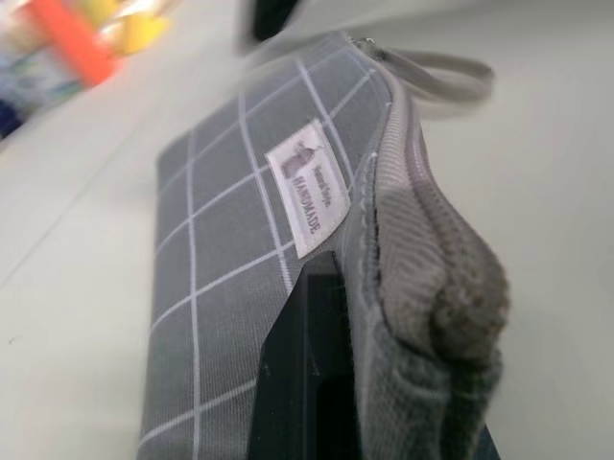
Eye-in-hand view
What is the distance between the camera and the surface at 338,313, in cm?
6.7 centimeters.
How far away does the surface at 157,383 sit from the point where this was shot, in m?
0.134 meters.
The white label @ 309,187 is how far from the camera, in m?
0.132 meters.
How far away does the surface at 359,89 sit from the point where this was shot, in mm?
138 millimeters.
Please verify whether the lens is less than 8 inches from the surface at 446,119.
Yes.
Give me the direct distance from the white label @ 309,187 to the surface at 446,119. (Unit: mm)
73 millimeters.
